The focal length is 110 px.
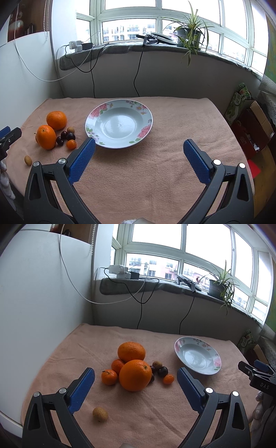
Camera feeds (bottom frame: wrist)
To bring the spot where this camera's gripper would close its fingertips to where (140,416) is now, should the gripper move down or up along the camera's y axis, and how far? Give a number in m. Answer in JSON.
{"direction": "down", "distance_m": 0.117}

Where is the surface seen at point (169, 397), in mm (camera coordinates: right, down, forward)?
(75, 133, 205)

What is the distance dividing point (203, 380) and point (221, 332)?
1.818 feet

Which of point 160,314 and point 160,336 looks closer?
point 160,336

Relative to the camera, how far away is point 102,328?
425 millimetres

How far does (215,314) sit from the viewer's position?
0.515 meters

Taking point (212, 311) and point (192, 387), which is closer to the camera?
point (192, 387)

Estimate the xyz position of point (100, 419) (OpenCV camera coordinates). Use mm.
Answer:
(-64, 145, 142)

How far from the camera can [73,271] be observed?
11.51 inches

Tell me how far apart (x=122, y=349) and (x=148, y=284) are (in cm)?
36.9

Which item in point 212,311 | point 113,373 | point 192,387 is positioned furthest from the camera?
point 212,311

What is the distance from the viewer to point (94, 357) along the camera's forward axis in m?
0.290

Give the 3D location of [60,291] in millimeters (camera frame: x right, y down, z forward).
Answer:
(-247, -155, 255)

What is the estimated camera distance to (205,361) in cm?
30.4

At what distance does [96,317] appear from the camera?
0.578 meters

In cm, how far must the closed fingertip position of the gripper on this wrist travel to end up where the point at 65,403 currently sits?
9.4

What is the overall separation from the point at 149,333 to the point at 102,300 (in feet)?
1.022

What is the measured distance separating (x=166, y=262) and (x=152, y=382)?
132.7 centimetres

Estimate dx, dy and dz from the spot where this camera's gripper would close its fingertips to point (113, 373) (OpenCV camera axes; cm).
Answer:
(-4.9, 4.4, 9.7)

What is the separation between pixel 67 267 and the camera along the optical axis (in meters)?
0.246

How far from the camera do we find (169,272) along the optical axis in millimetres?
1085

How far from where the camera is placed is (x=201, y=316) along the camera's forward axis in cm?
52.8

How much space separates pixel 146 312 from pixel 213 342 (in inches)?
14.59

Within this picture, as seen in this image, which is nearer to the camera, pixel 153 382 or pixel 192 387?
pixel 192 387

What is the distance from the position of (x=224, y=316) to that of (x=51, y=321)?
89.2 centimetres

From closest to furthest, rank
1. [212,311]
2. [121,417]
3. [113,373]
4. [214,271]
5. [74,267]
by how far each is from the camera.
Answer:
[121,417]
[113,373]
[74,267]
[212,311]
[214,271]

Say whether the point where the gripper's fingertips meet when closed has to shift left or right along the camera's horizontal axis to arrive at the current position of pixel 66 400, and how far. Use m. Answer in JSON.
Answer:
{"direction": "left", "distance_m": 0.053}
